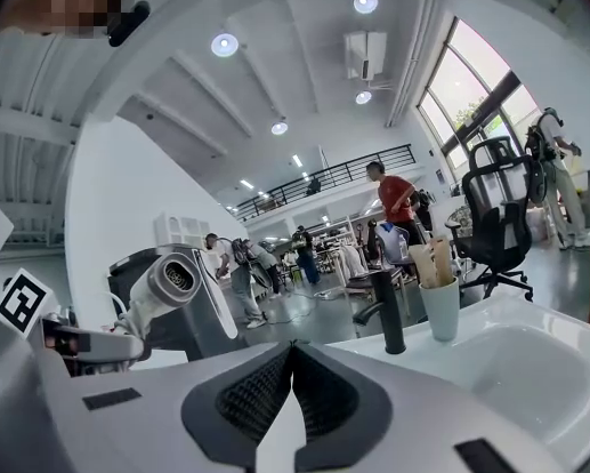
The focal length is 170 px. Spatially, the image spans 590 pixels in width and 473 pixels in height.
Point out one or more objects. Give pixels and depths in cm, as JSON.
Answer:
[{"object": "hair dryer", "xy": [163, 283], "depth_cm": 16.4}]

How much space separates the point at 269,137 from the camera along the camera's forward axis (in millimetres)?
5776

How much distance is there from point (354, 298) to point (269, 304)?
169.5 centimetres

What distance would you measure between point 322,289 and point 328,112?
5948 mm

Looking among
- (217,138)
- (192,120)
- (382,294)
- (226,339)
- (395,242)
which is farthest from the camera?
(217,138)

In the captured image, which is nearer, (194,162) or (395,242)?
(395,242)

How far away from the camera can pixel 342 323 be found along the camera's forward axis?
156.6cm

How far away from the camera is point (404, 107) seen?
188.78 inches

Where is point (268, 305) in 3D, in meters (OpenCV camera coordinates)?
(-0.494, 1.286, 3.029)

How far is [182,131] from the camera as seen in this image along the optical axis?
4310 mm

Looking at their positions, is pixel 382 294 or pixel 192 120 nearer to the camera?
pixel 382 294

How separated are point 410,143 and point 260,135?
5.46 m

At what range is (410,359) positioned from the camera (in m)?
0.25

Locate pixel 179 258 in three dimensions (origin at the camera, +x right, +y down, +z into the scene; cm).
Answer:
(-14.6, 2.6, 19.2)

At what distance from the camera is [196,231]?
257.0 centimetres

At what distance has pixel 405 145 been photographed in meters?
5.52

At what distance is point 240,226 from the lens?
4240mm

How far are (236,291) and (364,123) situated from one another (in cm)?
711.9
